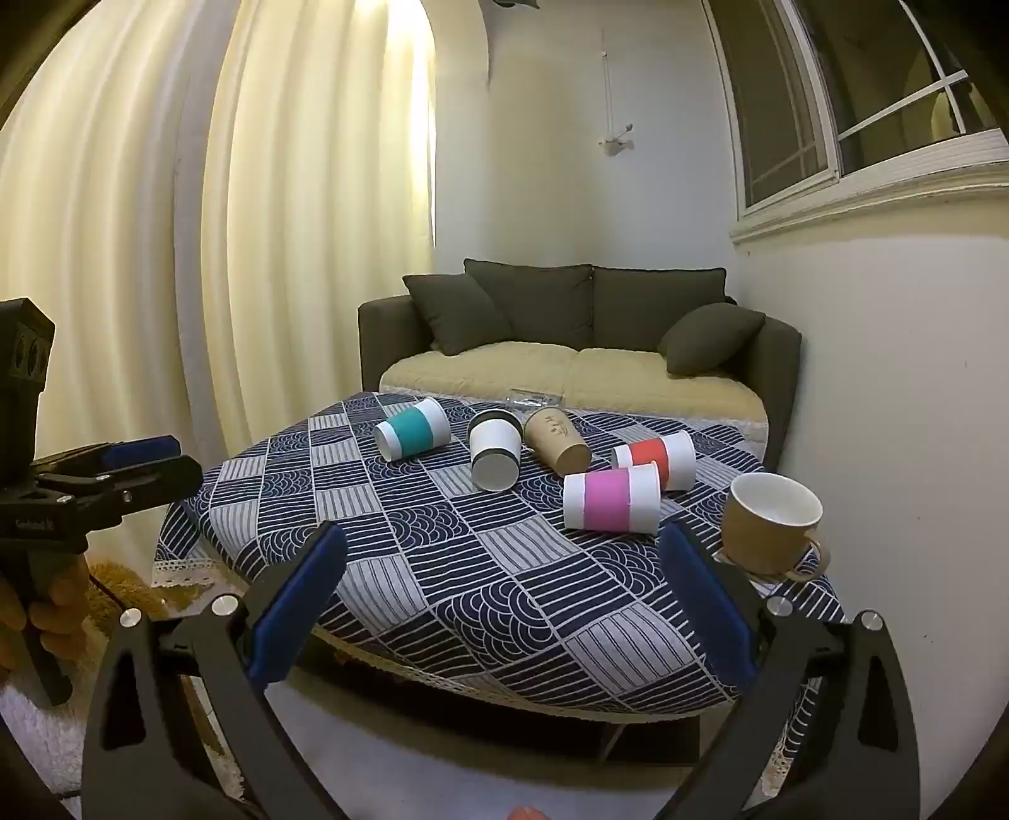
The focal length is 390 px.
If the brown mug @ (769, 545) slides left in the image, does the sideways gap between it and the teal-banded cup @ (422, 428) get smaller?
yes
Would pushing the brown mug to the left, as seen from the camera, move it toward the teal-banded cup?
yes
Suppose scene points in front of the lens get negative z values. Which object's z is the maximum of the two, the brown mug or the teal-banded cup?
the brown mug
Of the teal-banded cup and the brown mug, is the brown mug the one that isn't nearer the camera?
no
